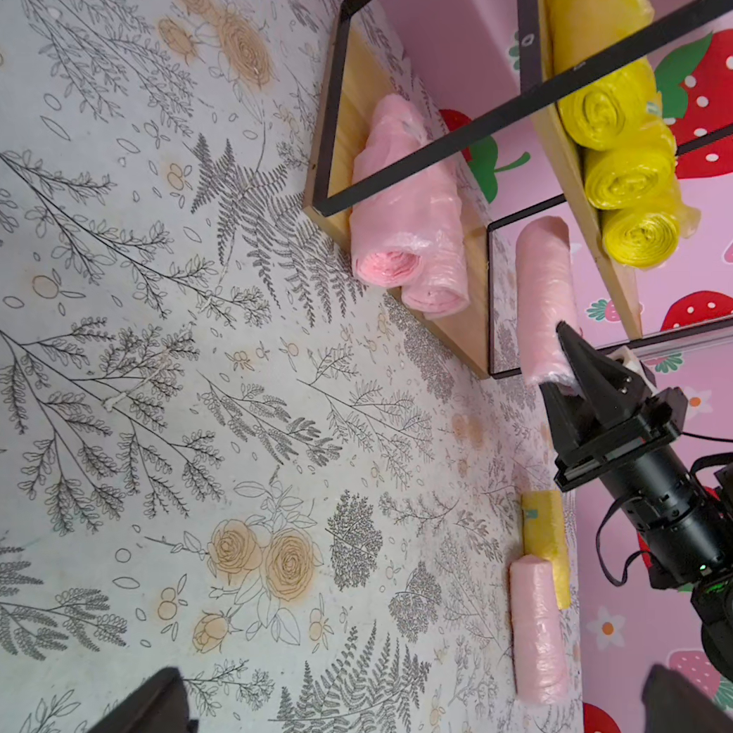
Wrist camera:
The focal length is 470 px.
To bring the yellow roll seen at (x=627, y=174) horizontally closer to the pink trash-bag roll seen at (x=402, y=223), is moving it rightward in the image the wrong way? yes
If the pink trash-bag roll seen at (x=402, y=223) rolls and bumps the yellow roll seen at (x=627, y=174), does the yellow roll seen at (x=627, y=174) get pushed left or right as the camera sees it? right
